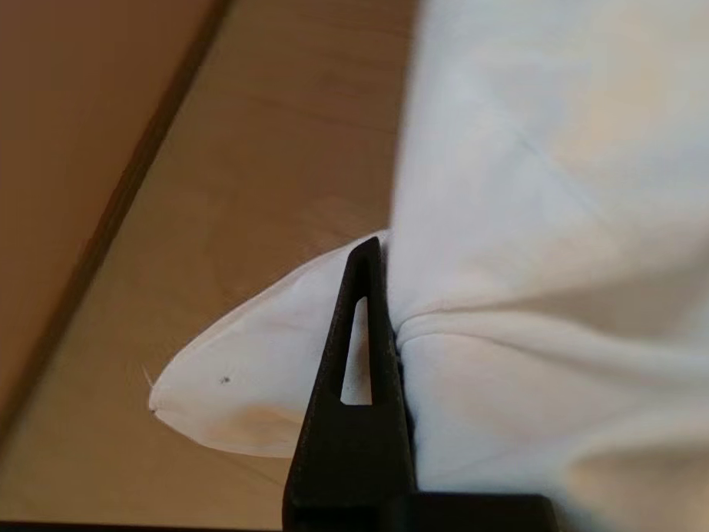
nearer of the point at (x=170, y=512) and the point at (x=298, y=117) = the point at (x=170, y=512)
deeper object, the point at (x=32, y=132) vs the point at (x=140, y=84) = the point at (x=140, y=84)
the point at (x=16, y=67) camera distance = 665 mm
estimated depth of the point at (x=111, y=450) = 823 mm
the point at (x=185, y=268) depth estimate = 875 mm
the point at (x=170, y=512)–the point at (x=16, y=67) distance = 687 mm
